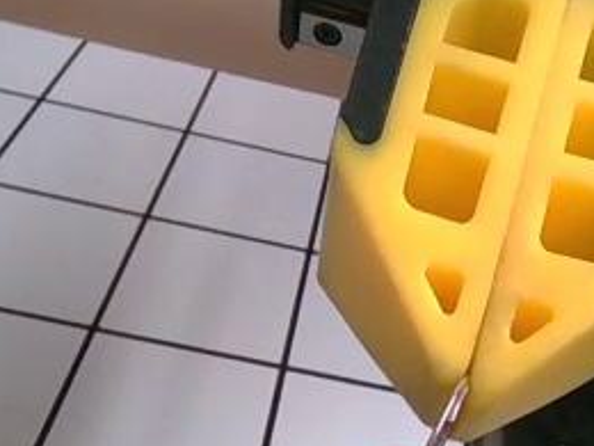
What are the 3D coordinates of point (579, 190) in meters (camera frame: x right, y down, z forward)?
(0.038, -0.004, 0.119)

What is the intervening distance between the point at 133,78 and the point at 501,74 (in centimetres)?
58.4

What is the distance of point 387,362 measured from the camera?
0.411 ft

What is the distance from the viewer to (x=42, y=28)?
2.557 feet

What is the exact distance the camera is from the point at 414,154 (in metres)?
0.122

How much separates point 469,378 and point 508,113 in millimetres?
36

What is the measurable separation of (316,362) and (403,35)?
370 mm

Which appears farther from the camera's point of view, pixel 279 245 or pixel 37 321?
pixel 279 245

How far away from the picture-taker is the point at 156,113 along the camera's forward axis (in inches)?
25.60

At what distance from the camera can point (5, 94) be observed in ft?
2.094

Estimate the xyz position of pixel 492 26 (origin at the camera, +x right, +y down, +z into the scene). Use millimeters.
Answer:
(28, -28, 130)

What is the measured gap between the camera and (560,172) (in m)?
0.118

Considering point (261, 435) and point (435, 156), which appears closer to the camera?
point (435, 156)

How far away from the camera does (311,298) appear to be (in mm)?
521

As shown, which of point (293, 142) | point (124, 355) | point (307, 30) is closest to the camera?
point (307, 30)

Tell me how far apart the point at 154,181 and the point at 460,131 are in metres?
0.479

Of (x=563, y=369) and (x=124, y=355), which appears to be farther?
(x=124, y=355)

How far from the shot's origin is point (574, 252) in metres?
0.124

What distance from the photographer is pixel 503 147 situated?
0.119m

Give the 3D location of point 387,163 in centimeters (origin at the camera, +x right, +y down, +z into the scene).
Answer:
(1.2, -0.8, 11.9)

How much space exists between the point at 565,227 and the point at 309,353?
0.370 metres

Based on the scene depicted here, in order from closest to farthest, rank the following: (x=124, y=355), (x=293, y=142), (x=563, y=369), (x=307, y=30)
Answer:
(x=563, y=369) < (x=307, y=30) < (x=124, y=355) < (x=293, y=142)

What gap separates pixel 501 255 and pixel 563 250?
0.045ft
